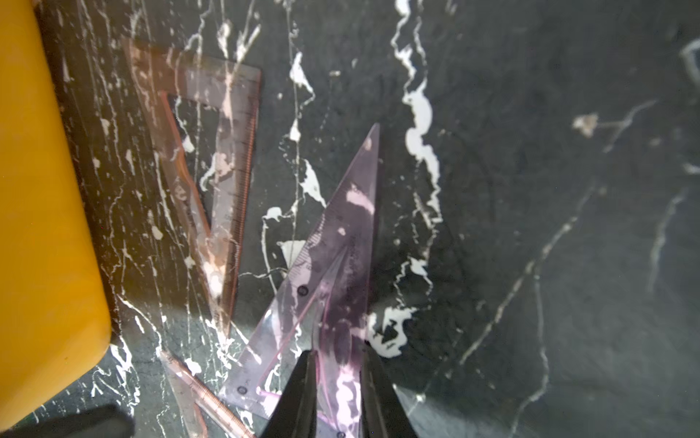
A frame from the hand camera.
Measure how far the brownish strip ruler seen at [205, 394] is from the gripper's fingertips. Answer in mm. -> The gap is 87 millimetres.
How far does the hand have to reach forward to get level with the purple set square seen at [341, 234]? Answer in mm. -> 8 millimetres.
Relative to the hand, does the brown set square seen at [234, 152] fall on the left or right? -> For the brown set square seen at [234, 152], it's left.
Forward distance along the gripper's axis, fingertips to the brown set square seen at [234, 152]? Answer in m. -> 0.027 metres more.
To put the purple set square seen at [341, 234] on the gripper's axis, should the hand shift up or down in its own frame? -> To aim directly at the purple set square seen at [341, 234], the end effector must shift, in its own frame, up.
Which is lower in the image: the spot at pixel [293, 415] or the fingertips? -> In the image, the spot at pixel [293, 415] appears lower than the fingertips.
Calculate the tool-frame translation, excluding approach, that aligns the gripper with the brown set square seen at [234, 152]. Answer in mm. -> Aligning the claw with the brown set square seen at [234, 152] in the end effector's frame takes 39 millimetres left and 69 millimetres up.
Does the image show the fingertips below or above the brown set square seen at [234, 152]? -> In the image, the fingertips are below the brown set square seen at [234, 152].
